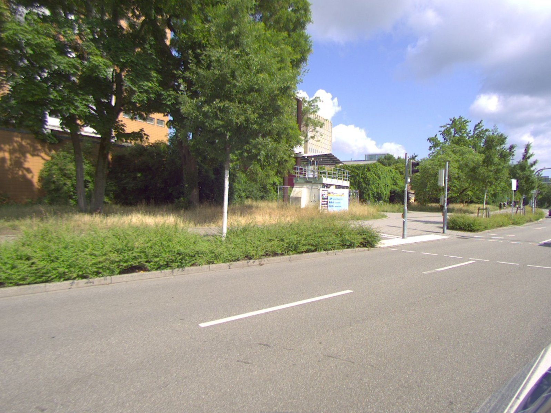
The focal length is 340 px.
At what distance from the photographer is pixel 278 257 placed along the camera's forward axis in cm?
878

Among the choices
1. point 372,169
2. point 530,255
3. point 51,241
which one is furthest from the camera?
point 372,169

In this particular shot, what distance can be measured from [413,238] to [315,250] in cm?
627

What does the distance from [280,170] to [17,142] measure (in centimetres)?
1614

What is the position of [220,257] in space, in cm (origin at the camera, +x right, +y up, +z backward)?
(-127, -115, -802)

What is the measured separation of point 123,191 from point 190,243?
1984 centimetres

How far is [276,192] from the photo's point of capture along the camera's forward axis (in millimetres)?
52410

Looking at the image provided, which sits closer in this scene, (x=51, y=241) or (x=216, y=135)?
(x=51, y=241)

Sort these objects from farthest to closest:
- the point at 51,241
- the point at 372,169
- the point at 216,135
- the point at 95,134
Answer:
the point at 372,169, the point at 95,134, the point at 216,135, the point at 51,241

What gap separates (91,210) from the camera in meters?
15.1

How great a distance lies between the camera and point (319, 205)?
23.3m

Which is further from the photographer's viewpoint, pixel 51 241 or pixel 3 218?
pixel 3 218

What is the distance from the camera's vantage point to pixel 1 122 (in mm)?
12610

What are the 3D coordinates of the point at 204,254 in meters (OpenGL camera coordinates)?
(-1.63, -1.07, -7.88)

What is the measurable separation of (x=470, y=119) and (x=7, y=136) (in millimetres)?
61226

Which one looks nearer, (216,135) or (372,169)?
(216,135)

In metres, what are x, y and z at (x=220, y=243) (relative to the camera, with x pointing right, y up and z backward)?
(-1.37, -0.89, -8.52)

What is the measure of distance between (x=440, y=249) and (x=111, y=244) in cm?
969

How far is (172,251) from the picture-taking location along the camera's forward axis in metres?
7.27

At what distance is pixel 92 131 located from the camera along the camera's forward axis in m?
13.7

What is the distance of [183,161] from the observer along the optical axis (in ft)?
68.9

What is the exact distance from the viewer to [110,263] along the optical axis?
6.74 m

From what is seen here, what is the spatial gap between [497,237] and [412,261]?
8846 mm
